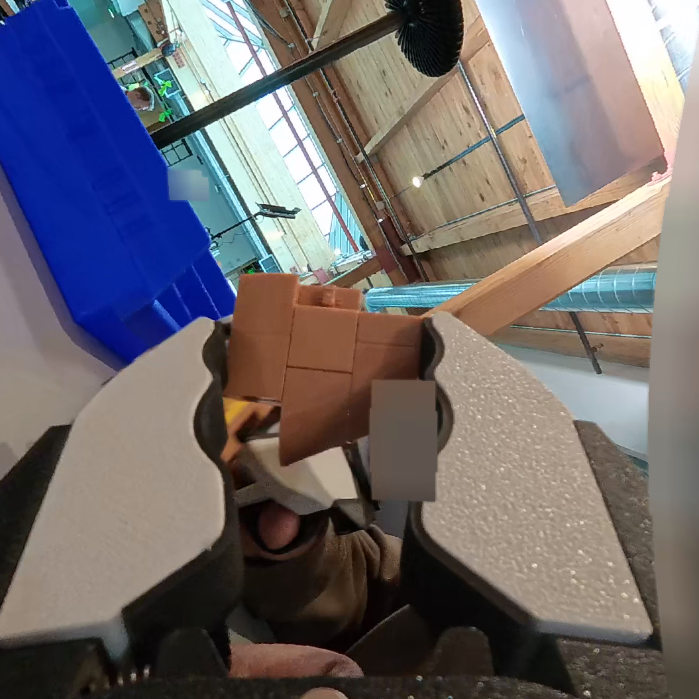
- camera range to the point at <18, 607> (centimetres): 6.1
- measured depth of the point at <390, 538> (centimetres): 46.2
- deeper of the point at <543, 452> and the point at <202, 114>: point at <202, 114>
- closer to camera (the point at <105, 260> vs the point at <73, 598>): point at <73, 598>
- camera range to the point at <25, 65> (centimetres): 40.2
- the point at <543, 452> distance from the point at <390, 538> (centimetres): 40.4
